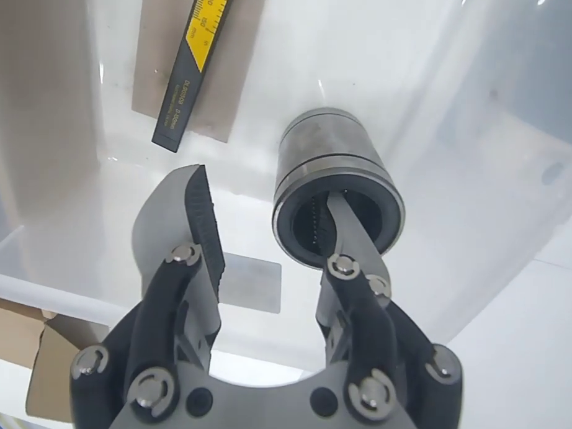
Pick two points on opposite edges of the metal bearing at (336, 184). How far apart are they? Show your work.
Real size ≈ 4.4 cm
Edges: (273, 198), (387, 173)
Apparent size = √((387 - 273)² + (198 - 173)²) = 117 px
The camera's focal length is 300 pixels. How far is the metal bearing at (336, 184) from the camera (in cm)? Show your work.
Depth = focal length × real size / apparent size = 300 × 4.4 / 117 = 11.3 cm
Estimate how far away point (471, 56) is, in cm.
13.8
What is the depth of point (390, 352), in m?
0.07
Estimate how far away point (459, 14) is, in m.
0.13
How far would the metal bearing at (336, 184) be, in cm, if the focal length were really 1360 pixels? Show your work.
Depth = focal length × real size / apparent size = 1360 × 4.4 / 117 = 51.1 cm
